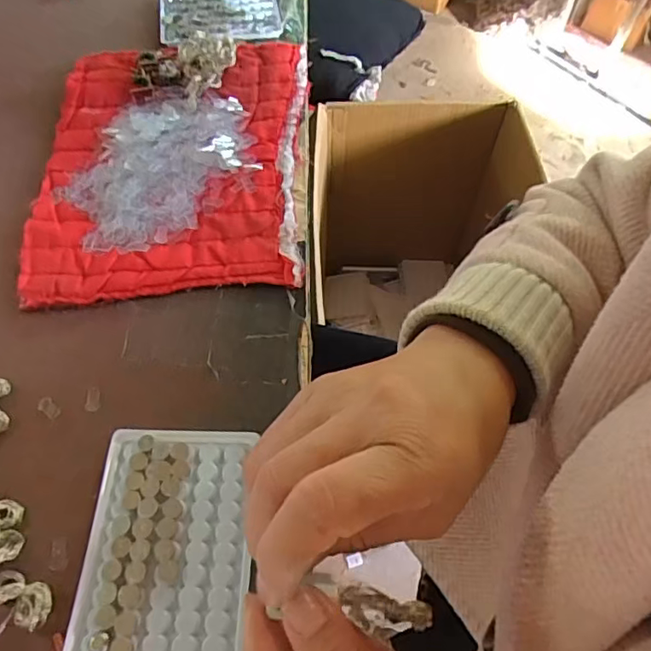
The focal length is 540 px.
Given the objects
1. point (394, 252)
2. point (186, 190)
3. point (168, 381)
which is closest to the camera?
point (168, 381)

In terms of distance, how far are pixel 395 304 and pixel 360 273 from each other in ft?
0.456

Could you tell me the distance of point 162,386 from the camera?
0.372 m

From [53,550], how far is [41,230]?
0.246 meters

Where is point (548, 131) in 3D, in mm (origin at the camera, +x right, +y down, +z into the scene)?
(647, -564, 1575)

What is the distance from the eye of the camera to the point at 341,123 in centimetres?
87.7

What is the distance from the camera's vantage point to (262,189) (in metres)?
0.460

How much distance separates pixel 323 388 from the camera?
21.5 cm

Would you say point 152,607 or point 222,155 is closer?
point 152,607

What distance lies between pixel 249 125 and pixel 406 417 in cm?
38.9

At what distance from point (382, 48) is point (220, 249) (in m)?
0.788

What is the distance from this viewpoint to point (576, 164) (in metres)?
1.497

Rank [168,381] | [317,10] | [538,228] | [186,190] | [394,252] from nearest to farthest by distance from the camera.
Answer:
[538,228] < [168,381] < [186,190] < [317,10] < [394,252]

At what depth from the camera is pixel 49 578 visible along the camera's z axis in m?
0.309

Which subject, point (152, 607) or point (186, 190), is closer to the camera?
point (152, 607)

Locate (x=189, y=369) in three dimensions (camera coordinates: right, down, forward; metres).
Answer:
(-0.095, 0.031, 0.379)

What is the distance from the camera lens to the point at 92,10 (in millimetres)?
613

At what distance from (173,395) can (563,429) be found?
9.53 inches

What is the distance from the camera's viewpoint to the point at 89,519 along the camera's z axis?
328mm

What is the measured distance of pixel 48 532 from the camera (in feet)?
1.059

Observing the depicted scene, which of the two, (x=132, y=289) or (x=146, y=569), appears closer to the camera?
(x=146, y=569)

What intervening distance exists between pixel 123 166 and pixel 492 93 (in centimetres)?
155.1

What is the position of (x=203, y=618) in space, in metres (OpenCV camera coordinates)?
(-0.067, 0.160, 0.300)
